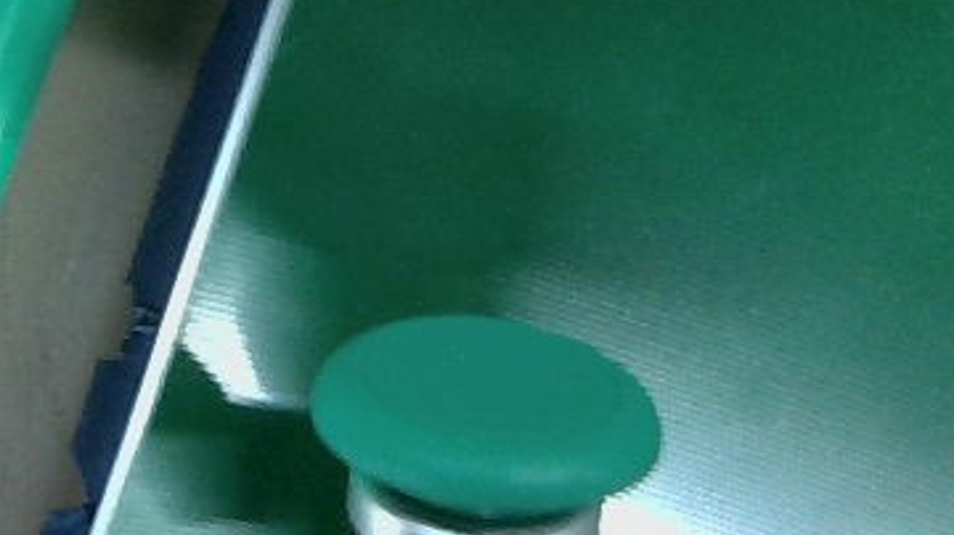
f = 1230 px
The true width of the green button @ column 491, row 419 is 0.042 m.
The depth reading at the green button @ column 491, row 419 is 0.145 m.
